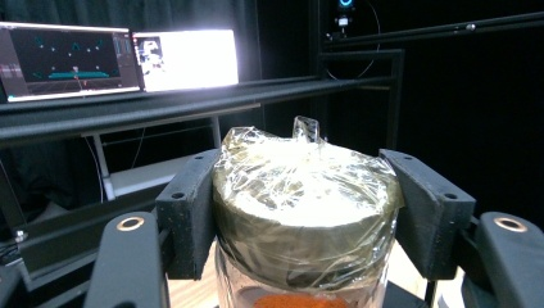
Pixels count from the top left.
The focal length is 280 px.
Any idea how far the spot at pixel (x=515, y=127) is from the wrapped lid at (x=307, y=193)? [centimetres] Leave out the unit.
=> 110.0
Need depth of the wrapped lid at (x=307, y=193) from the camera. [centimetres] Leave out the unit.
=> 7.5
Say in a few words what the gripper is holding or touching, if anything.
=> A jar with a plastic-wrapped top
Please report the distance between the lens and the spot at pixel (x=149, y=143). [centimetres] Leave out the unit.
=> 142.6
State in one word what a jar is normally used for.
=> Storage
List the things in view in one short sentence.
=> A clear jar with a plastic-wrapped top, dark gripper fingers, two lit screens, a dark metal frame and black curtains are in view.
